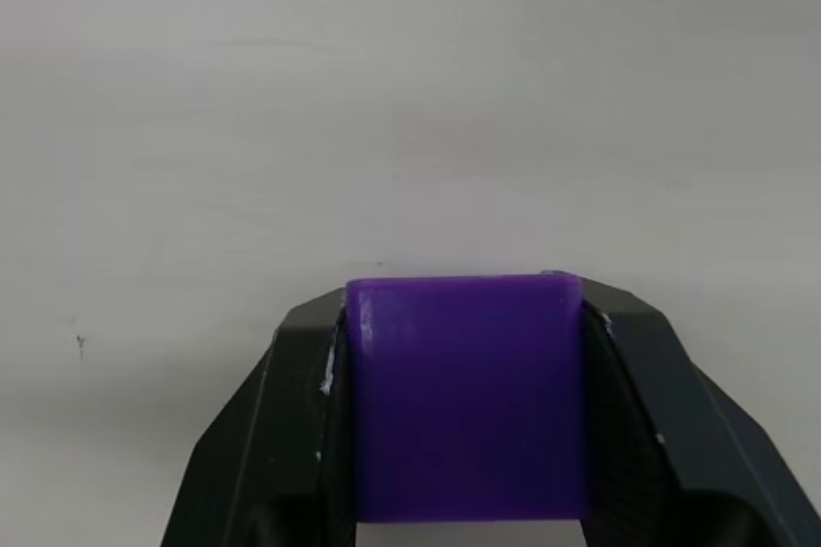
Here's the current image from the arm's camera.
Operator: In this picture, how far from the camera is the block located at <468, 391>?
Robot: Close to 3.1in.
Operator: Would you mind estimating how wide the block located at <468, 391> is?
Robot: 1.1in wide.
